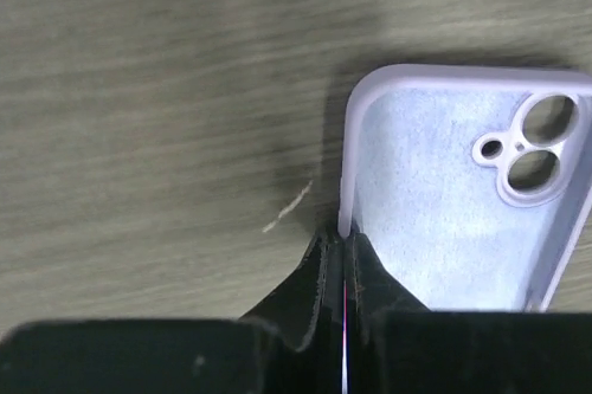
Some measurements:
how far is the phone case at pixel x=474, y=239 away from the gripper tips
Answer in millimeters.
46
